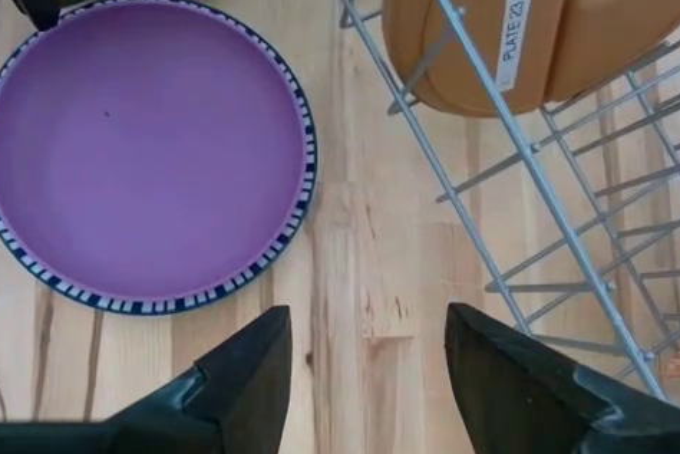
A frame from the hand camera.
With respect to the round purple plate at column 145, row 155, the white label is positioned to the right in the frame.
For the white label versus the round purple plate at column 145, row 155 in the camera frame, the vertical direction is up.
